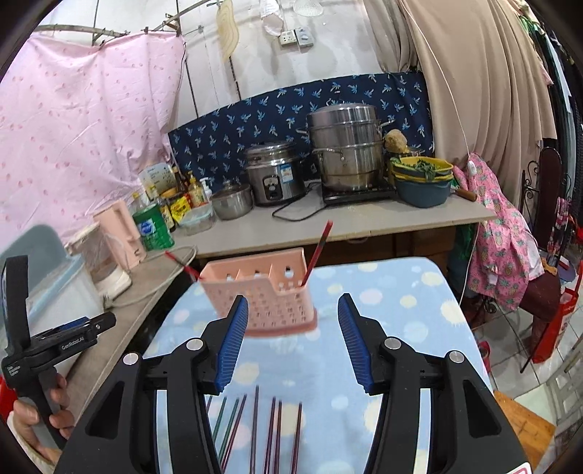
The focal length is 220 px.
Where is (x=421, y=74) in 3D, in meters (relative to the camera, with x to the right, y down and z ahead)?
(0.647, -0.861, 0.754)

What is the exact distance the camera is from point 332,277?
52.7 cm

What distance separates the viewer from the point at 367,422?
223mm

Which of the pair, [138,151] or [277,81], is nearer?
[138,151]

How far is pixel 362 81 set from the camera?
0.854 meters

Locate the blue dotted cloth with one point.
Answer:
(383, 310)

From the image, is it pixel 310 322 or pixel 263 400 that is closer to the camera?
pixel 263 400

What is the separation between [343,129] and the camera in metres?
0.680

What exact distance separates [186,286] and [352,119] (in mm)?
805

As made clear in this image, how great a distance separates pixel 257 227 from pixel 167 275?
360mm

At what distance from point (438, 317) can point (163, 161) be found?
143.9 centimetres

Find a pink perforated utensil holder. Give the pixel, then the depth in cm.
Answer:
(270, 292), 35.5 cm

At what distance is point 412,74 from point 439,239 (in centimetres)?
83.7

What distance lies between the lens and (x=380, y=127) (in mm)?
701

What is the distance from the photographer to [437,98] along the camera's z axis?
71.7cm

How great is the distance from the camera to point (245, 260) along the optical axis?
15.87 inches

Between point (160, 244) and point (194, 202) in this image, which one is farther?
point (194, 202)

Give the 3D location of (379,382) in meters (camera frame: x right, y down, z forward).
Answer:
(0.029, 0.045, 0.060)

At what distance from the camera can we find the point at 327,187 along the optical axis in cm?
86.9
